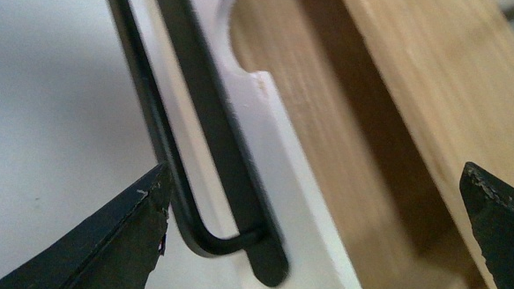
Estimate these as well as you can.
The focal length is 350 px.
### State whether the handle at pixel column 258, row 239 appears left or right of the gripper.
Left

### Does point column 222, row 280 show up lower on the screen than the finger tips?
Yes

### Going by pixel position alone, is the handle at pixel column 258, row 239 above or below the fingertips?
Below

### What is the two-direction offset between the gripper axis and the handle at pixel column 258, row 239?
Left: 18 mm and down: 61 mm

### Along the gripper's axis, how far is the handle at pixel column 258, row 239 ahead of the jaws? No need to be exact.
1 inch

